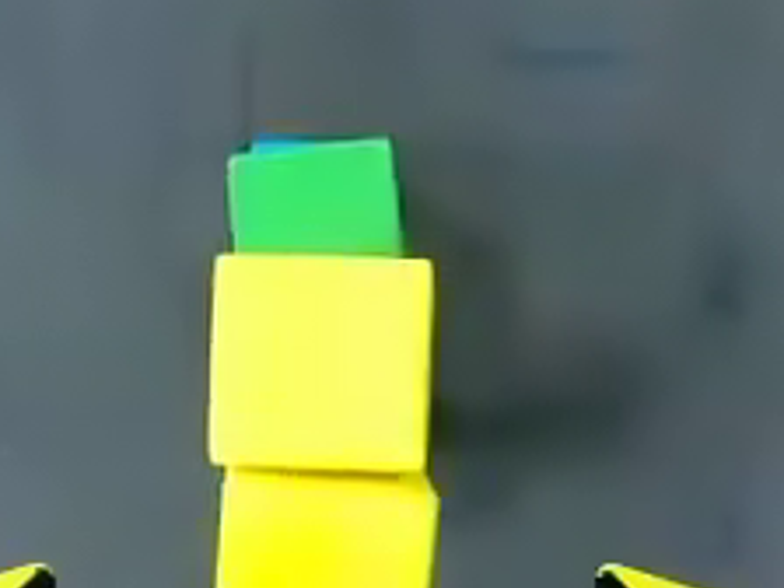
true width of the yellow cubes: 1.2 in
